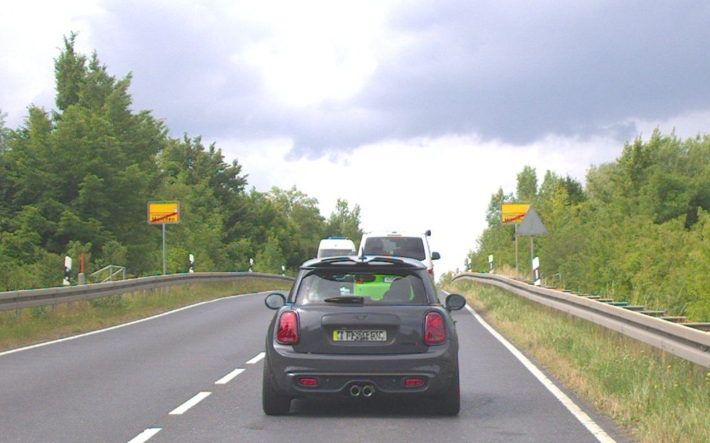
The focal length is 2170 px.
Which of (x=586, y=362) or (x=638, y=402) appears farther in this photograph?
(x=586, y=362)

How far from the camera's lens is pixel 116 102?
7547 centimetres

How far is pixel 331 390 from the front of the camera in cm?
1835

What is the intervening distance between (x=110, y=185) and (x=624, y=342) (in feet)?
151

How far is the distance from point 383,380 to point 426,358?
1.35 ft

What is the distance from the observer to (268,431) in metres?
17.6

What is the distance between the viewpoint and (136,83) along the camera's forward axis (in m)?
75.2

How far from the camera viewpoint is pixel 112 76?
75.1 meters

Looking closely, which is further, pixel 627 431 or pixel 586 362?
pixel 586 362

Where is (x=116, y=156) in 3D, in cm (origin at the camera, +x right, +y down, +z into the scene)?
(-793, -214, 7231)

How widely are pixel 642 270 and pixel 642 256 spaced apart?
0.77m

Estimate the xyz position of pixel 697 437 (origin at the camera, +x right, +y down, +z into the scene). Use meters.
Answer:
(2.41, 1.52, 15.23)

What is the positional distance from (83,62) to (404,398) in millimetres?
63040

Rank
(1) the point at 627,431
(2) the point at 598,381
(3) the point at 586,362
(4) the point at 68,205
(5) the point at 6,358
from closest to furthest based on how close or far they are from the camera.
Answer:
(1) the point at 627,431, (2) the point at 598,381, (3) the point at 586,362, (5) the point at 6,358, (4) the point at 68,205

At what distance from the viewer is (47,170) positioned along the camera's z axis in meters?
73.5

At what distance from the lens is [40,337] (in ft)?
110

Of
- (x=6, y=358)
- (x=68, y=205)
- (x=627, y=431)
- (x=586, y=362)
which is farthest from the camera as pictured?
(x=68, y=205)

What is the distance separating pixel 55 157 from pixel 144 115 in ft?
11.0

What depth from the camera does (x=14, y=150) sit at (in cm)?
7923

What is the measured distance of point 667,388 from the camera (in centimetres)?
1950

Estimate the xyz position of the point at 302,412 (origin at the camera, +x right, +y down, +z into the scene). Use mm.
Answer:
(-448, 1636, 18626)

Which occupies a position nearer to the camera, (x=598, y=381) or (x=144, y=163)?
(x=598, y=381)

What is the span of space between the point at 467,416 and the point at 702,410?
2319 millimetres
